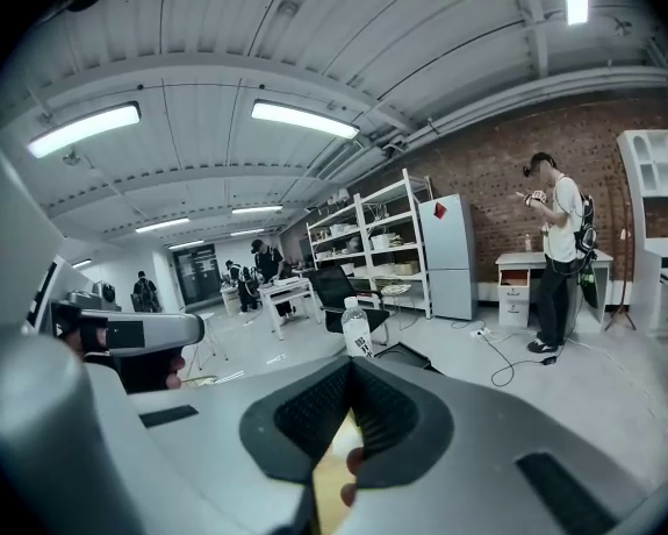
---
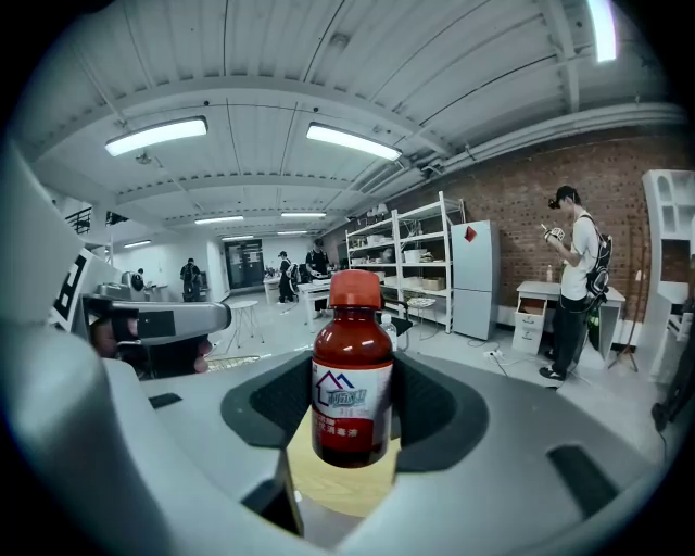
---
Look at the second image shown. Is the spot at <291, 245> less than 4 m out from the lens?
no
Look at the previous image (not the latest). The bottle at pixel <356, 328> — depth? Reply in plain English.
The estimated depth of the bottle at pixel <356, 328> from the camera is 0.39 m.
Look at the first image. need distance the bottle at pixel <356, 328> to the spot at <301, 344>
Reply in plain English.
The 3D distance between the bottle at pixel <356, 328> and the spot at <301, 344> comes to 2.18 m.
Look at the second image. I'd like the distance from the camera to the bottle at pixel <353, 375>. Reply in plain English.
The distance between the lens and the bottle at pixel <353, 375> is 0.08 m.
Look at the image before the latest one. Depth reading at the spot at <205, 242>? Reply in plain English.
The camera's distance to the spot at <205, 242> comes out to 5.20 m.
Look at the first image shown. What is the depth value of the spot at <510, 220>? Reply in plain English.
The distance between the lens and the spot at <510, 220> is 1.50 m.
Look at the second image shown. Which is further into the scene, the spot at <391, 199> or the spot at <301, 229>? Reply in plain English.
As for the spot at <391, 199> and the spot at <301, 229>, the farther away is the spot at <301, 229>.
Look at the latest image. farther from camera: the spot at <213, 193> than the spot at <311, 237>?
no
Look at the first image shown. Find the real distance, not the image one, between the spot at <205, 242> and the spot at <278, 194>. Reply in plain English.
The distance of the spot at <205, 242> from the spot at <278, 194> is about 3.13 m.
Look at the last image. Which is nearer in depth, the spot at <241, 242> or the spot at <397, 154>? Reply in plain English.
Of the spot at <241, 242> and the spot at <397, 154>, the shallower in depth is the spot at <397, 154>.
